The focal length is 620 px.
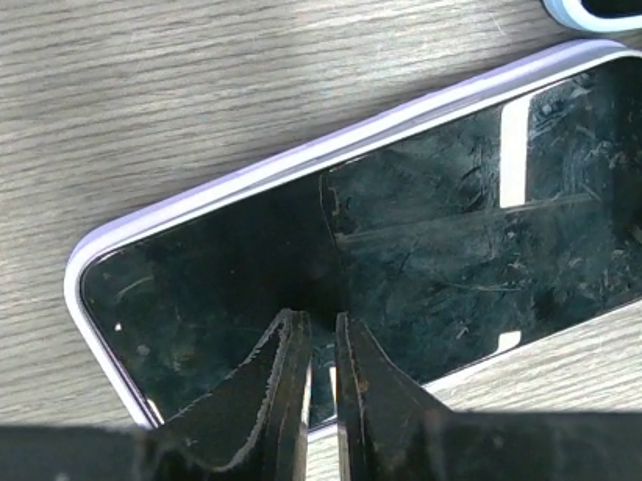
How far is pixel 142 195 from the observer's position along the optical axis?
0.15 m

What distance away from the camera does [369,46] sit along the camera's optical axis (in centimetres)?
14.5

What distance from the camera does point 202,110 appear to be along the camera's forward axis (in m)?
0.14

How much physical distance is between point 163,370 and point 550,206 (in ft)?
0.34

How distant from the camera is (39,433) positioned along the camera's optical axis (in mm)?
34

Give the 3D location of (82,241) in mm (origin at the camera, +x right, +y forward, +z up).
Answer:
(-57, 147, 0)

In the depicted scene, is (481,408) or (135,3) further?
(481,408)

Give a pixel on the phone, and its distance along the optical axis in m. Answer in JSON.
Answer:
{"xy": [458, 235], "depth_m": 0.152}

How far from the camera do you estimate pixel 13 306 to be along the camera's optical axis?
0.15 m

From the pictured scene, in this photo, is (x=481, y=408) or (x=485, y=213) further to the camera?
(x=481, y=408)

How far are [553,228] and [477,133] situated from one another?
0.111ft

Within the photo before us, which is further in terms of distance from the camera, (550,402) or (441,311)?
(550,402)

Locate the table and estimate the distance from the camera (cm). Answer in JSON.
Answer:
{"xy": [144, 32], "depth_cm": 13.5}

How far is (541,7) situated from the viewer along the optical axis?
15.0 cm

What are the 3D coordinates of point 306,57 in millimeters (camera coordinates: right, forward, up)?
(-3, 143, 43)

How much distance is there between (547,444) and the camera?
0.109 ft

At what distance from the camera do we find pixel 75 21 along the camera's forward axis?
0.13 meters

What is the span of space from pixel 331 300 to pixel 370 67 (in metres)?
0.06

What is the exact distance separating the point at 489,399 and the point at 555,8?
0.12 m
